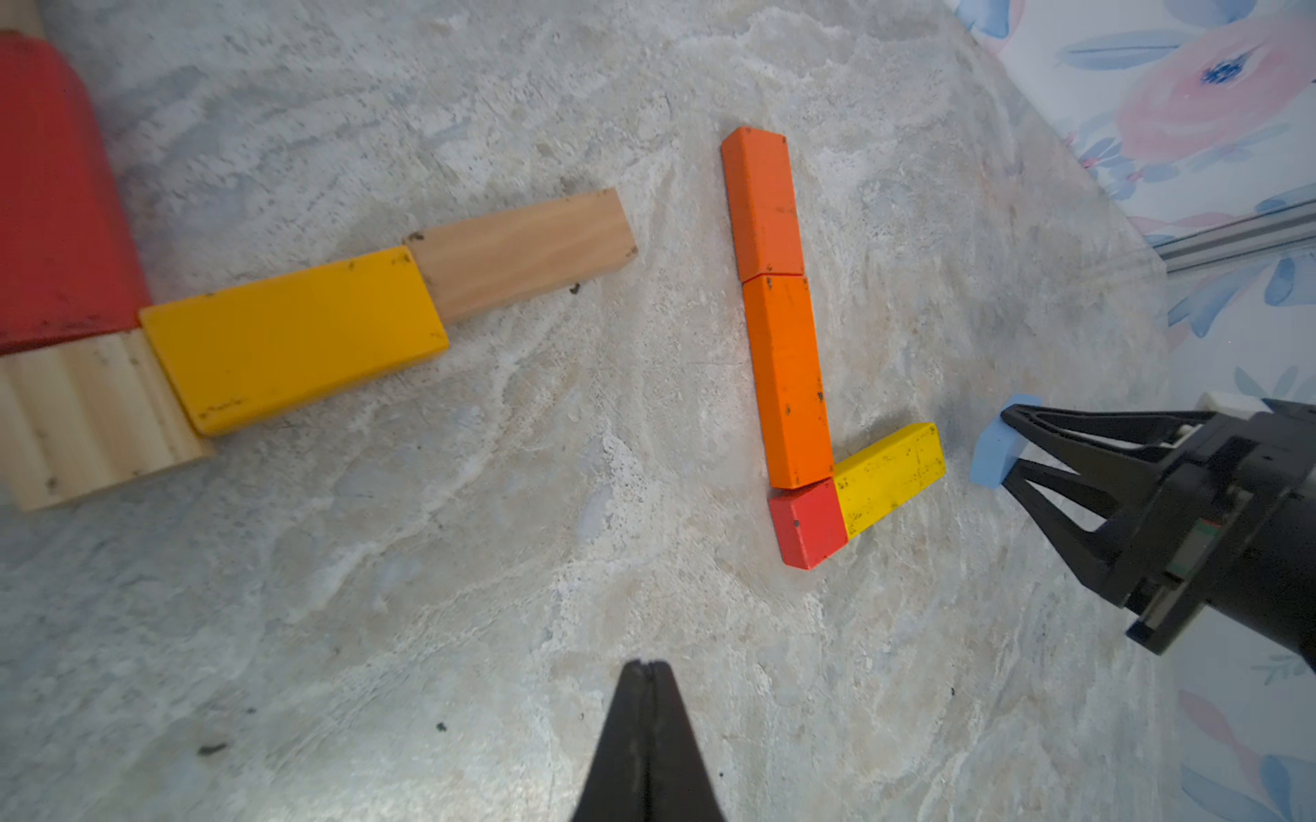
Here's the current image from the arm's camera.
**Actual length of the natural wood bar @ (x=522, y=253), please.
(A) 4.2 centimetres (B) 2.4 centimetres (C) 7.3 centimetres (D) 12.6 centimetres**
C

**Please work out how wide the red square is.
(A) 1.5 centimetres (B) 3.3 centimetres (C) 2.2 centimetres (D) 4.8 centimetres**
B

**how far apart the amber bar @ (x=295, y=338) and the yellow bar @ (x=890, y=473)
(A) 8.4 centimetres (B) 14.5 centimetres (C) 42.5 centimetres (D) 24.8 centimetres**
D

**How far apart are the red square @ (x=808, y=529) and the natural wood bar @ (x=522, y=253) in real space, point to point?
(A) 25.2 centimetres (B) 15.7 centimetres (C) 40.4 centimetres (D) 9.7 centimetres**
B

